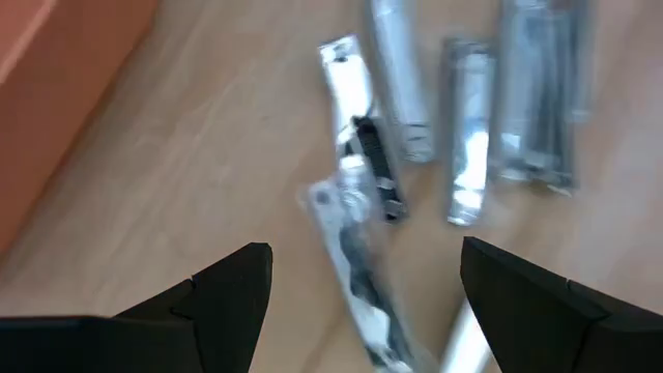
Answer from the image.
Please say distance from gripper finger tip until the small shiny metal clipper at pixel [363, 133]. Use centimetres.
5.8 cm

